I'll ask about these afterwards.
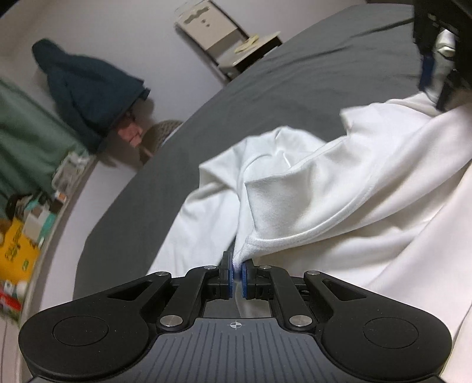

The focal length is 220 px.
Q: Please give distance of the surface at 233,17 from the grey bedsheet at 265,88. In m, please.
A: 1.47 meters
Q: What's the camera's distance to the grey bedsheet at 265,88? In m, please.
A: 0.51 meters
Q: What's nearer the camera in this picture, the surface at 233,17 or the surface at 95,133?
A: the surface at 95,133
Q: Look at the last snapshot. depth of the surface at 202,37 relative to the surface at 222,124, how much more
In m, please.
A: 0.78 meters
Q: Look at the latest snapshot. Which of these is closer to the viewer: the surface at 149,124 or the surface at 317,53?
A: the surface at 317,53
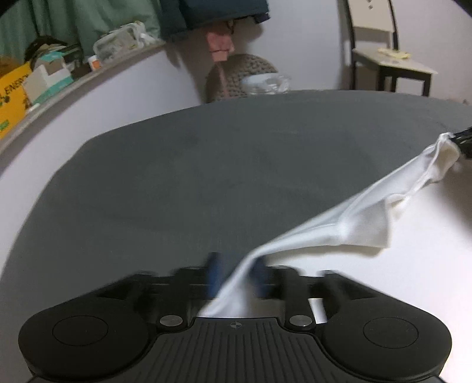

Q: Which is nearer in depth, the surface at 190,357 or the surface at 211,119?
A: the surface at 190,357
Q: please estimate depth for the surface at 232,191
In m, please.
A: 0.21 meters
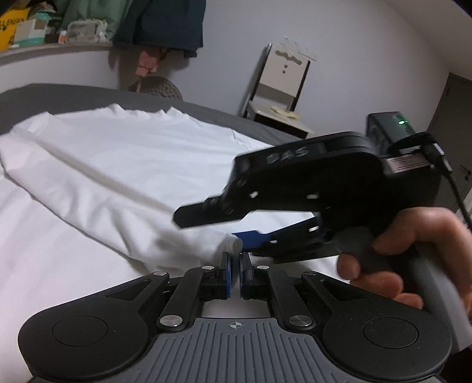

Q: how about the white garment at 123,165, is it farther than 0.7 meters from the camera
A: no
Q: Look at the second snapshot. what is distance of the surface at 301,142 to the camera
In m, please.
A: 0.23 meters
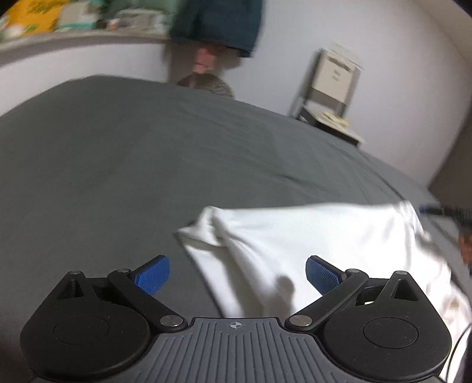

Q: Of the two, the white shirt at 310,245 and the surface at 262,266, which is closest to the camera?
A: the surface at 262,266
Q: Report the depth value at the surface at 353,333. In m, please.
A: 0.05 meters
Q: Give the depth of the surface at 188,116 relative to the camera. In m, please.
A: 0.36 meters
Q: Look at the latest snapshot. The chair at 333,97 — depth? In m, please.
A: 1.49 meters
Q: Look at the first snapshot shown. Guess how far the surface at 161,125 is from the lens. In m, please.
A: 1.63 meters
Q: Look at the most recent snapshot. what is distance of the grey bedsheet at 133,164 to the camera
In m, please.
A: 0.22 meters
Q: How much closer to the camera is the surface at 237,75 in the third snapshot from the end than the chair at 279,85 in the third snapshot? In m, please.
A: 0.37 meters
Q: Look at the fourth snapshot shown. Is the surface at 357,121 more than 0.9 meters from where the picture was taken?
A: yes
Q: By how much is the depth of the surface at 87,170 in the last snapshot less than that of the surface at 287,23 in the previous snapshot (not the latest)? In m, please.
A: 1.09 meters
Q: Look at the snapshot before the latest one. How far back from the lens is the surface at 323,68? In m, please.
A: 1.49 meters
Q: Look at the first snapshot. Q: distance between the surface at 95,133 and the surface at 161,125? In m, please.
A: 0.60 meters
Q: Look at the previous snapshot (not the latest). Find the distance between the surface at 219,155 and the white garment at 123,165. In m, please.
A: 0.17 meters
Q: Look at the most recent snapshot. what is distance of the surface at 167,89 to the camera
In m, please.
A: 0.47 meters
